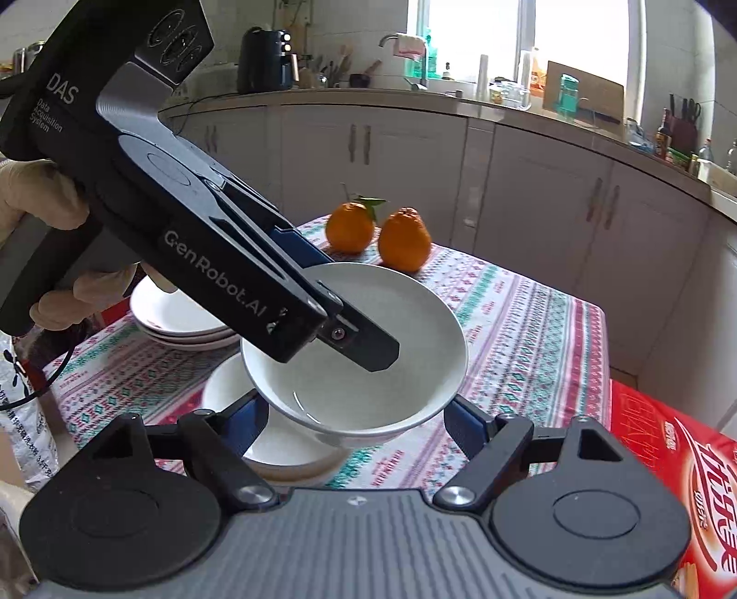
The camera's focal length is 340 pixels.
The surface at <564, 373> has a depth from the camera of 34.2 cm.
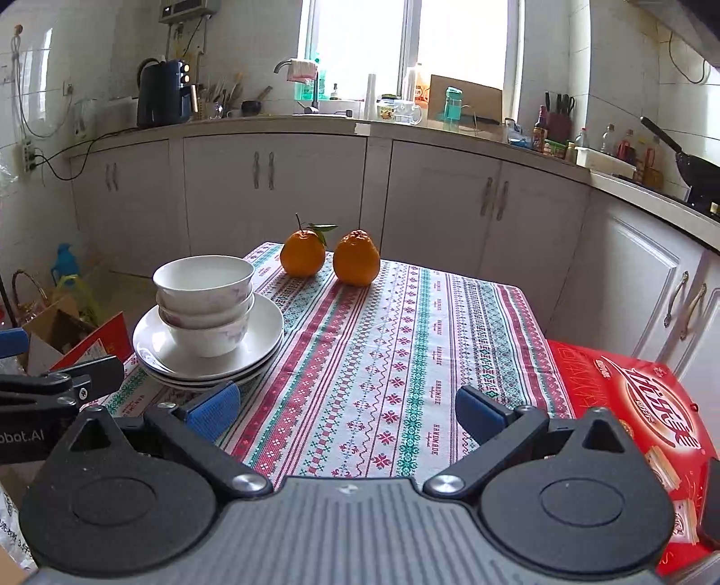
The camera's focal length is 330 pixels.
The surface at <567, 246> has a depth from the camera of 106.0 cm.
